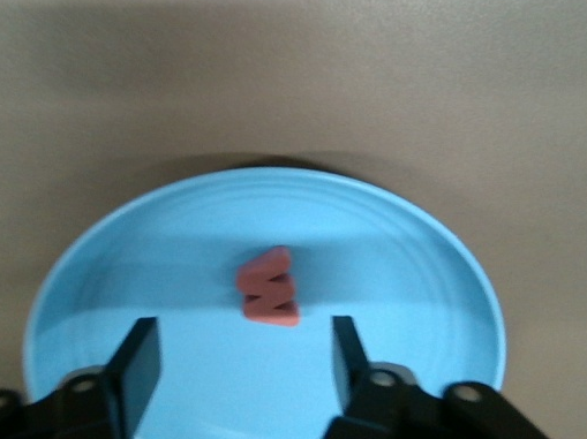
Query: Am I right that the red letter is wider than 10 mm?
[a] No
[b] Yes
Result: b
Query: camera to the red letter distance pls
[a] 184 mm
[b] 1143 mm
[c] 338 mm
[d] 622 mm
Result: a
